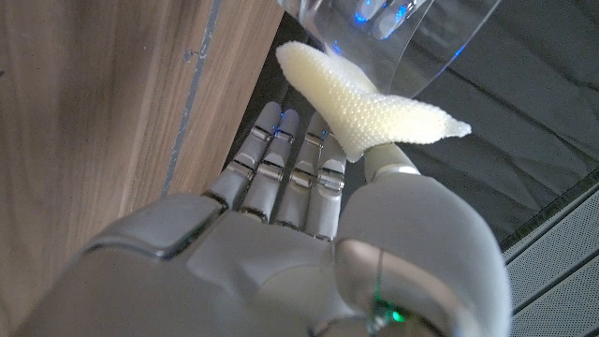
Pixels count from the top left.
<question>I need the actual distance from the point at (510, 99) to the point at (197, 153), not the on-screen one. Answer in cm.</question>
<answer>71.7 cm.</answer>
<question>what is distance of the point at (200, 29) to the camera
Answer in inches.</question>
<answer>10.3 in.</answer>
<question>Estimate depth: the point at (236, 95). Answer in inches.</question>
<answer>18.0 in.</answer>
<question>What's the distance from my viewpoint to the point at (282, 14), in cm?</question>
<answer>47.2 cm.</answer>
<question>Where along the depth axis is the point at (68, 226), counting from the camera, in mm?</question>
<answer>222 mm.</answer>
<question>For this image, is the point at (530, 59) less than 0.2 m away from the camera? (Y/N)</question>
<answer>N.</answer>
